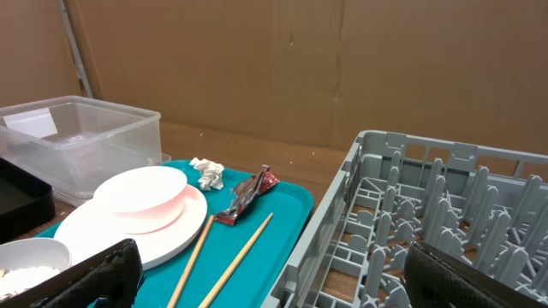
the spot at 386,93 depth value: 543 mm
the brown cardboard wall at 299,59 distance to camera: 588 mm
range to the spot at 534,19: 419 mm
